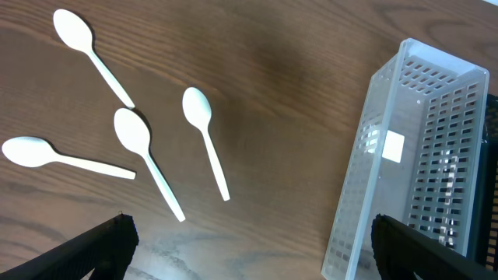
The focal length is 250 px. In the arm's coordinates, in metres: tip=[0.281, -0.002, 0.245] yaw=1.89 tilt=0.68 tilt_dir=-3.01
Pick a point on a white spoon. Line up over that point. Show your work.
White spoon: at (196, 106)
Spot straight below the gripper: (220, 203)
Error right in the image: about -0.040 m
Error up in the image: about 0.135 m
Image right, in the arm's axes = (cos(yaw), sin(yaw)) = (cos(1.89), sin(1.89)) = (-0.314, 0.949)
Image up, in the arm's axes = (-sin(yaw), cos(yaw)) = (-0.949, -0.314)
Move = error right * image right + error up * image up = -0.040 * (-0.314, 0.949) + 0.135 * (-0.949, -0.314) = (-0.116, -0.080) m
Target = tip + move = (0.281, -0.002) + (-0.116, -0.080) = (0.165, -0.082) m
Length of the move = sqrt((-0.116)^2 + (-0.080)^2) = 0.141 m
Lined up to begin with (within 0.02 m)? 0.141 >= 0.02, so no
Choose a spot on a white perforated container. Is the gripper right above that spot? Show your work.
White perforated container: at (410, 179)
Spot straight below the gripper: (220, 203)
Error right in the image: about 0.289 m
Error up in the image: about 0.039 m
Image right, in the arm's axes = (cos(yaw), sin(yaw)) = (cos(1.89), sin(1.89)) = (-0.314, 0.949)
Image up, in the arm's axes = (-sin(yaw), cos(yaw)) = (-0.949, -0.314)
Move = error right * image right + error up * image up = 0.289 * (-0.314, 0.949) + 0.039 * (-0.949, -0.314) = (-0.128, 0.262) m
Target = tip + move = (0.281, -0.002) + (-0.128, 0.262) = (0.153, 0.260) m
Length of the move = sqrt((-0.128)^2 + 0.262^2) = 0.292 m
Lined up (within 0.02 m)? 0.292 >= 0.02, so no
